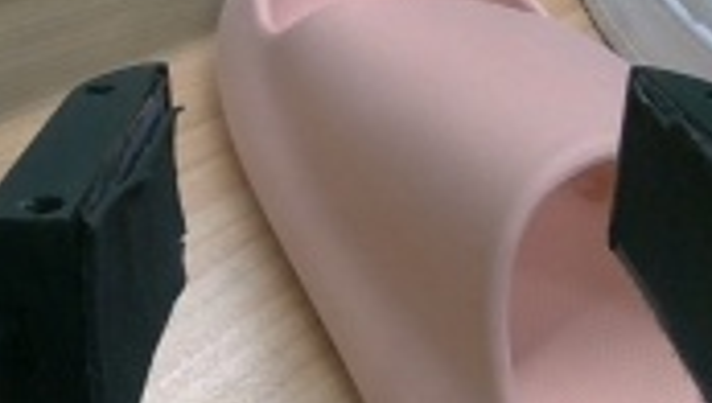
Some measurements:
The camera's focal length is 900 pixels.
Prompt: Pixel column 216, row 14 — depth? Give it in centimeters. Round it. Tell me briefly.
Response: The range from the camera to pixel column 216, row 14 is 27 cm.

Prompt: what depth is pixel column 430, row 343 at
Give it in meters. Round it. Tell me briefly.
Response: The distance between the lens and pixel column 430, row 343 is 0.18 m.

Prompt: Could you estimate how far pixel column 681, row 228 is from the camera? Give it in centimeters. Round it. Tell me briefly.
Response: The depth of pixel column 681, row 228 is 10 cm.

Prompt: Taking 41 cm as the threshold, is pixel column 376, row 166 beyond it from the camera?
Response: No.

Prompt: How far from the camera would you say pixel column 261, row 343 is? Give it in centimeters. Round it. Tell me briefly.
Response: Pixel column 261, row 343 lies at roughly 21 cm from the camera.

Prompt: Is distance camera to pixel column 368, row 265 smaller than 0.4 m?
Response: Yes.

